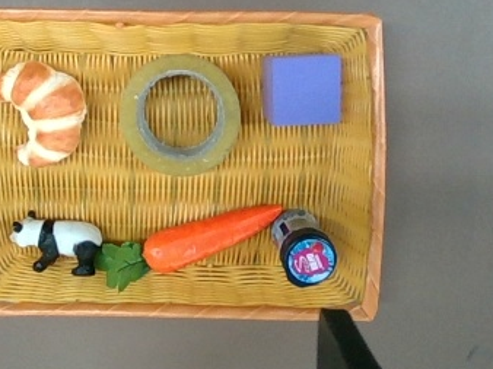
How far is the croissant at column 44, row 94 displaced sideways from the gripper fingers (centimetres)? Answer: 12.0 centimetres left.
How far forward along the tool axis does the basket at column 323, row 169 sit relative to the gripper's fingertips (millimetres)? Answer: 405 millimetres.
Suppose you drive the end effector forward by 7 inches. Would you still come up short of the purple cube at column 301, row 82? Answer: Yes.
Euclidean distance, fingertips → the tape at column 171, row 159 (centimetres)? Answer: 36.1 centimetres.
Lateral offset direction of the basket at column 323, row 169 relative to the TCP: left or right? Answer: Right.
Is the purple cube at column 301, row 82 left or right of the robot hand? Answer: Right.
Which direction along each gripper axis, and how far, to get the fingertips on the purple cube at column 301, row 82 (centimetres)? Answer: 11.0 centimetres right; 7.3 centimetres up; 34.2 centimetres forward.
